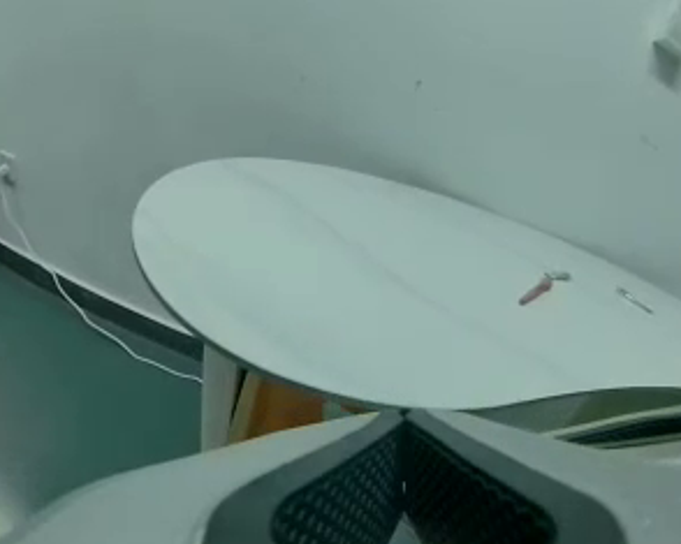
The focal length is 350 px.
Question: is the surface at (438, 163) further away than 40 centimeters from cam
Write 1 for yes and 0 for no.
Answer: 1

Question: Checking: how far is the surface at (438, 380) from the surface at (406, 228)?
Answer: The surface at (438, 380) and the surface at (406, 228) are 29.2 centimeters apart.

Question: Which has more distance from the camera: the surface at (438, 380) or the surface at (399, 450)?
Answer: Of the surface at (399, 450) and the surface at (438, 380), the camera is farther from the surface at (438, 380).

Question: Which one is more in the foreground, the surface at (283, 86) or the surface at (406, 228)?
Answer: Looking at the surface at (283, 86) and the surface at (406, 228), the camera sits closer to the surface at (406, 228).

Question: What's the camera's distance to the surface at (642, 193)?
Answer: From where the picture was taken, the surface at (642, 193) is about 66.1 centimeters away.

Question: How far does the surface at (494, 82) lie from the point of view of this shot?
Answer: From the lens, the surface at (494, 82) is about 64.1 centimeters away.

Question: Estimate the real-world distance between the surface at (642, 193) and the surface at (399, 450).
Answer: The direct distance between the surface at (642, 193) and the surface at (399, 450) works out to 95.4 centimeters.

